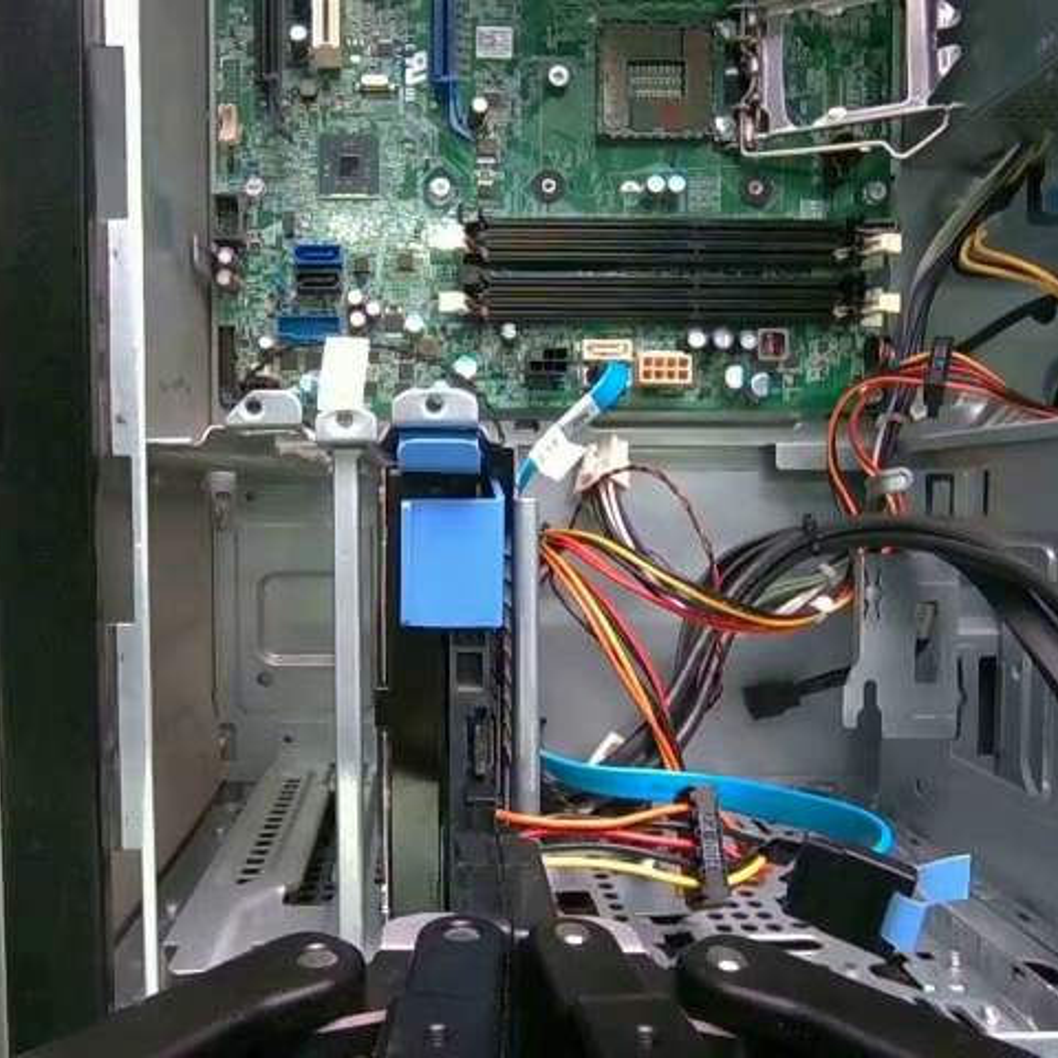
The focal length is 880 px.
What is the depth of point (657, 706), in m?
0.264
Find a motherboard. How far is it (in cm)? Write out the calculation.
Position in the image: (501, 192)
Edges: (214, 208), (891, 208)
Size in pixels = 891 − 214 = 677 px
True size ≈ 24.5 cm
Depth = focal length × true size / size in pixels = 880 × 24.5 / 677 = 31.8 cm
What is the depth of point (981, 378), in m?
0.281
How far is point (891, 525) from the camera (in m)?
0.268
